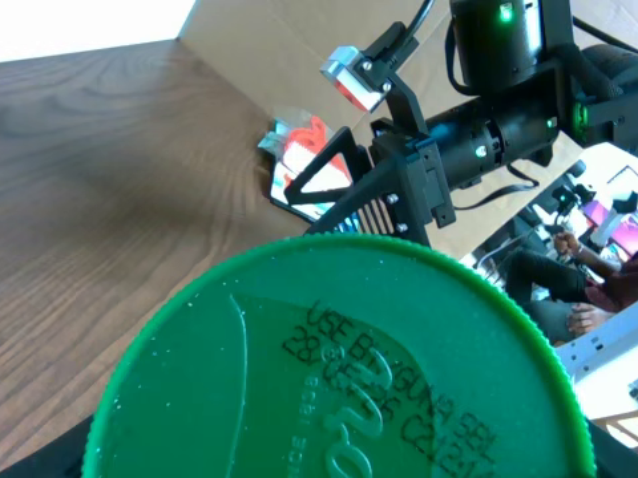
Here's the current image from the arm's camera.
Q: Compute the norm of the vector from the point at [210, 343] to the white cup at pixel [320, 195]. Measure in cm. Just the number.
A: not in frame
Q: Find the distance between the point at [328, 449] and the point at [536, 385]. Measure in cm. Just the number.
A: 3.1
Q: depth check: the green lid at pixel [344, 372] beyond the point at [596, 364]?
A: no
